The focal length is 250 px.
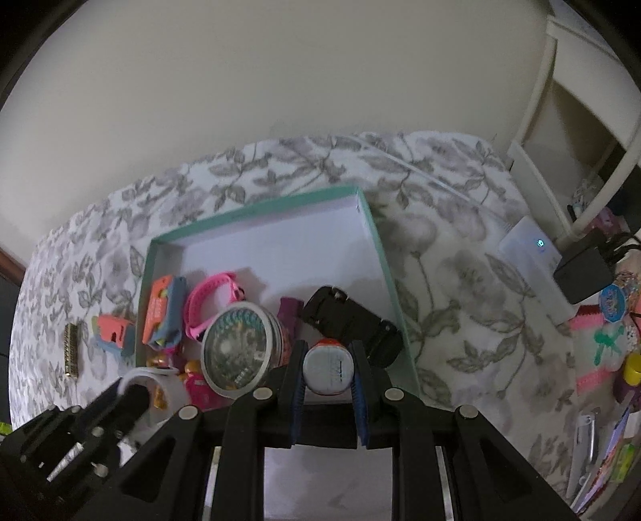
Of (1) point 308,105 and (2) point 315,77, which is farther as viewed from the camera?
(1) point 308,105

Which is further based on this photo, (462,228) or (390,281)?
(462,228)

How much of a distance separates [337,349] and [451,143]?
13.61 inches

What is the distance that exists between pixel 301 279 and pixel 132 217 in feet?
1.011

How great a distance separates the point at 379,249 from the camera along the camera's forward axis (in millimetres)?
193

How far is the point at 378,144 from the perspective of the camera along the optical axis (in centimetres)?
28.8

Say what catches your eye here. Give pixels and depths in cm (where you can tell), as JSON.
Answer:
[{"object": "orange cap", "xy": [328, 369], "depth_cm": 9.6}, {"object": "teal-rimmed white box", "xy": [384, 263], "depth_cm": 18.8}, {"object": "black adapter", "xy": [582, 272]}, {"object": "light", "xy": [537, 255], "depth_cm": 17.5}, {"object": "round tin", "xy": [236, 348], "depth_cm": 16.3}]

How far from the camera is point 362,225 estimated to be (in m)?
0.232

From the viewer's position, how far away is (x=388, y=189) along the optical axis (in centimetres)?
25.3

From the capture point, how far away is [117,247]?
26.9 cm

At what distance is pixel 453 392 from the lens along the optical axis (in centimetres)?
16.6

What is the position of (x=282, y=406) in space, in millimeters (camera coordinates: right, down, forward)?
(-14, 40, 72)

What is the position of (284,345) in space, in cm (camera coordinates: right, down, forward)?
(-2.7, 4.2, 15.7)

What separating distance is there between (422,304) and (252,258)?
0.162m

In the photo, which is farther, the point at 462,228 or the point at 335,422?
the point at 462,228

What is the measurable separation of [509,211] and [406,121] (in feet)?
0.649

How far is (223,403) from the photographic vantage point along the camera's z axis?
0.162 meters

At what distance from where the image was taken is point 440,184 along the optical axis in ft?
0.823
